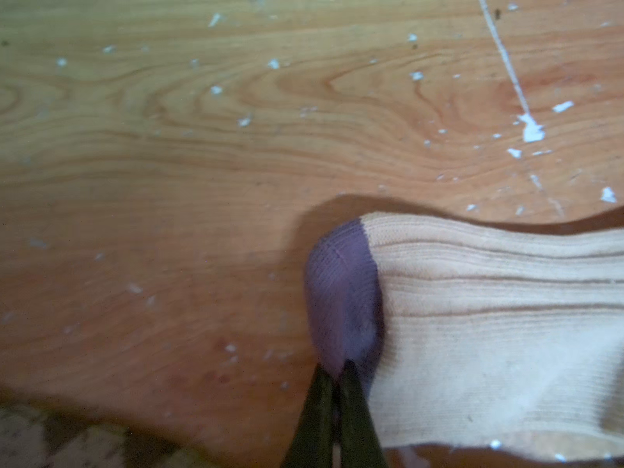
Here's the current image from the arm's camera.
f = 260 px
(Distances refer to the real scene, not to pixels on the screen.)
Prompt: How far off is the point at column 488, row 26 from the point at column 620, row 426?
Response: About 16.3 centimeters apart.

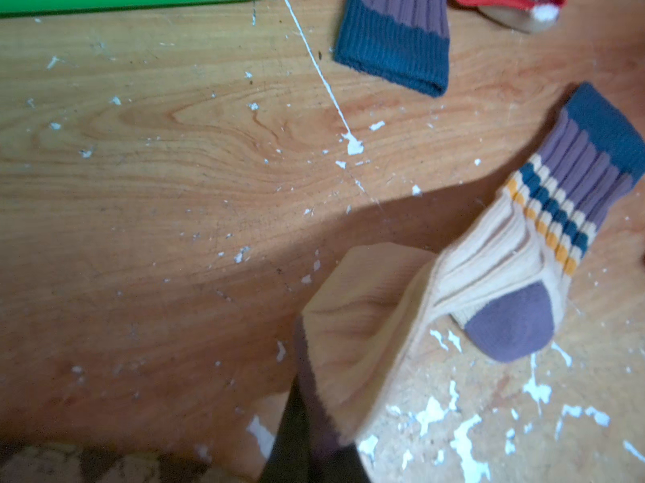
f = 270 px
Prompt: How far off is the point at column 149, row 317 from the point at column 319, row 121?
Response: About 12.0 centimeters apart.

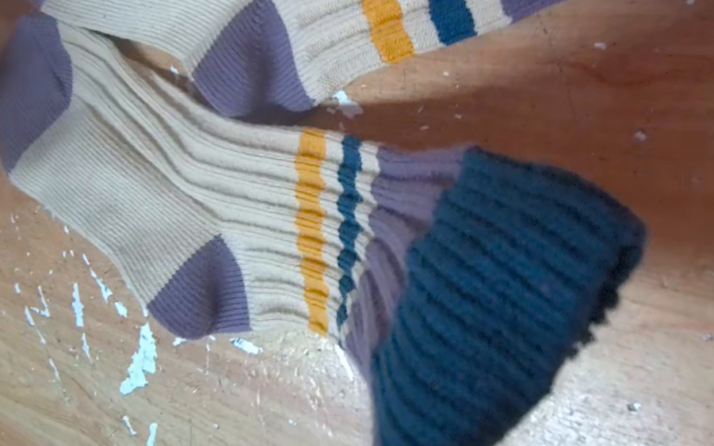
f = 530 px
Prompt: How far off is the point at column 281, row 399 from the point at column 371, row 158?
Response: About 10.2 centimeters apart.

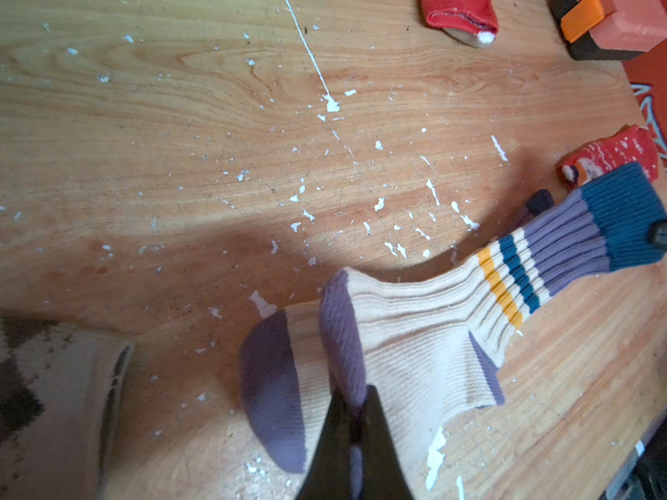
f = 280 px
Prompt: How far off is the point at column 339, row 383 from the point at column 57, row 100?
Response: About 18.1 centimeters apart.

